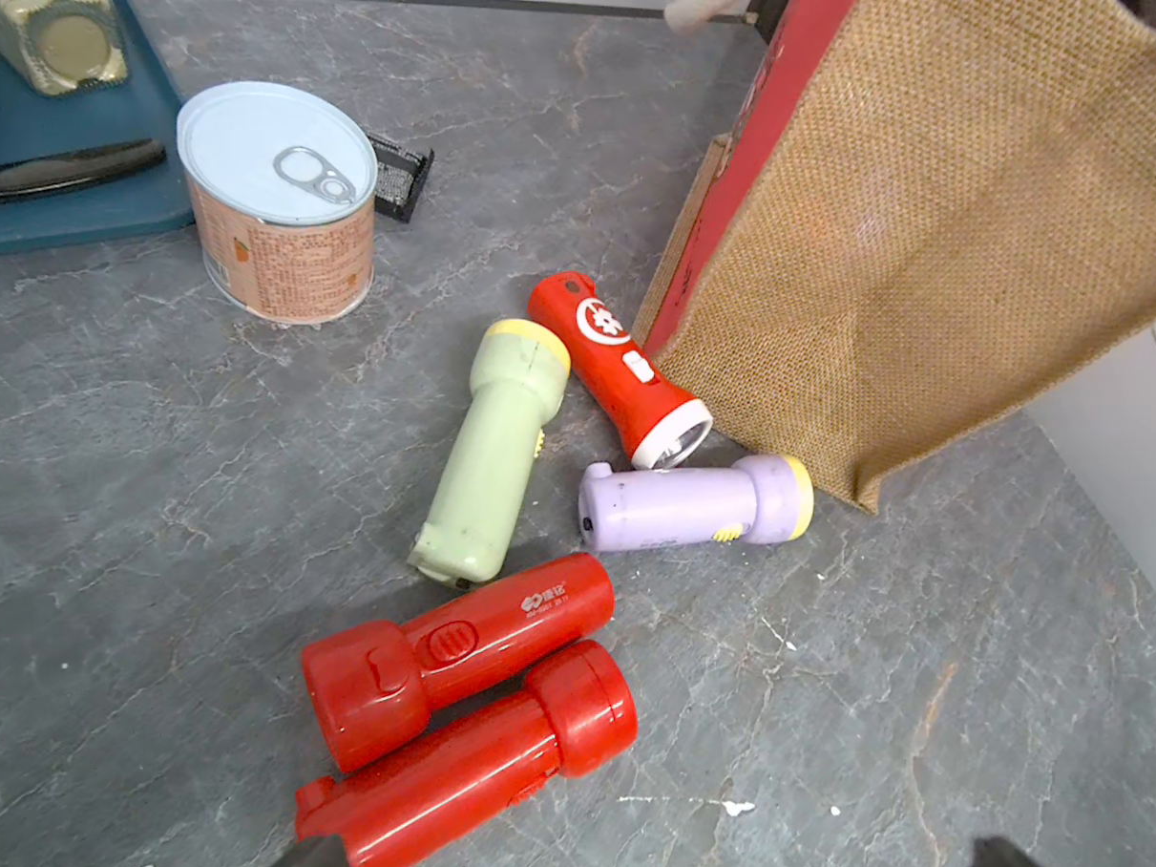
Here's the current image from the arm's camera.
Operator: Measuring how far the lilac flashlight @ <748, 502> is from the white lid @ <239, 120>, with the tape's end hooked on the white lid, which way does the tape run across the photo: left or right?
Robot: right
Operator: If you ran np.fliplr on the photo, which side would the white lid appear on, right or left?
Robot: right
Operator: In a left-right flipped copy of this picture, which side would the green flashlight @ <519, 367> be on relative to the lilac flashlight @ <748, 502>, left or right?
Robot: right
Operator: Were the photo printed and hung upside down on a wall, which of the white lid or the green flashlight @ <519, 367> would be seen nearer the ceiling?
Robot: the green flashlight
